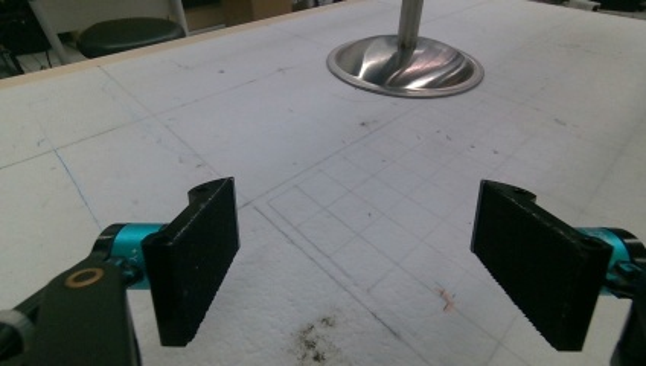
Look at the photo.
Am I right that point (352,331) is closer to the camera than point (20,102), or not? Format: JSON
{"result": true}
What depth does the camera see point (60,224) at in inches? Round it. Format: JSON
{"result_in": 6}
What's the depth to point (214,218) in inches? Round it. Format: JSON
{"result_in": 3}
Q: distance between point (537,336) and point (262,125) in inches? Round it. Format: JSON
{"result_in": 8}
Tell me the distance between the camera and point (537,336). Give it in inches. Round it. Format: JSON
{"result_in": 5}
